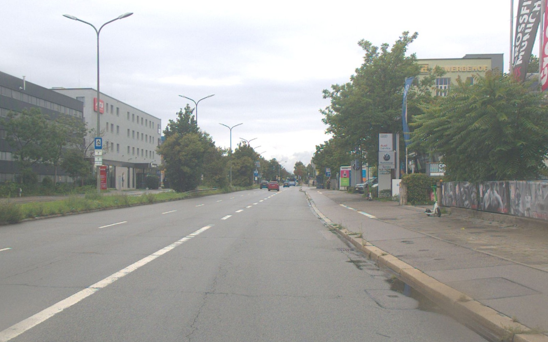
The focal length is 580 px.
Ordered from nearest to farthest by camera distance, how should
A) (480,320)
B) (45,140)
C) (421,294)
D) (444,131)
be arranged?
1. (480,320)
2. (421,294)
3. (444,131)
4. (45,140)

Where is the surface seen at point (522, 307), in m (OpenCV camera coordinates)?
(3.07, 1.61, 7.22)

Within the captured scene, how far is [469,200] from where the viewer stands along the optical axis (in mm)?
21349

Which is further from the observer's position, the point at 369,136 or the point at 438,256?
the point at 369,136

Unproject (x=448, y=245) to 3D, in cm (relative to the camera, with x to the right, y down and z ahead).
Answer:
(414, 169, 1384)

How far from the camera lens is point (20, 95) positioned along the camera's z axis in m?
64.5

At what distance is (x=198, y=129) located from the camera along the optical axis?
185ft

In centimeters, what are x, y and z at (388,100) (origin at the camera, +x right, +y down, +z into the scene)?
(868, -515, 4452)

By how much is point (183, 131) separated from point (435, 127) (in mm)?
37132

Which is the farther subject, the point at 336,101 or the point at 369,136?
the point at 369,136

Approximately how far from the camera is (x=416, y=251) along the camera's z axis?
43.2 feet

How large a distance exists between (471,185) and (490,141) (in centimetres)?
397

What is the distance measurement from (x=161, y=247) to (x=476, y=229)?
9.49 m

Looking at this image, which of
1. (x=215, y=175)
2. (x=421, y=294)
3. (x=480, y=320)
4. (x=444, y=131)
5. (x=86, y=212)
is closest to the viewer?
(x=480, y=320)

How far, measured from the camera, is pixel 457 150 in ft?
69.8

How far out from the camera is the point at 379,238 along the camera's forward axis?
16649 mm

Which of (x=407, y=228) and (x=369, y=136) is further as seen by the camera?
(x=369, y=136)

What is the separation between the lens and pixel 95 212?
27.9 meters

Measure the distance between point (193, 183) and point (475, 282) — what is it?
48246mm

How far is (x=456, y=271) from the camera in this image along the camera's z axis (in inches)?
397

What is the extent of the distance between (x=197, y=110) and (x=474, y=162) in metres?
45.8

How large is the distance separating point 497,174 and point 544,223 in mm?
3086

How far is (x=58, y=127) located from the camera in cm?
6869
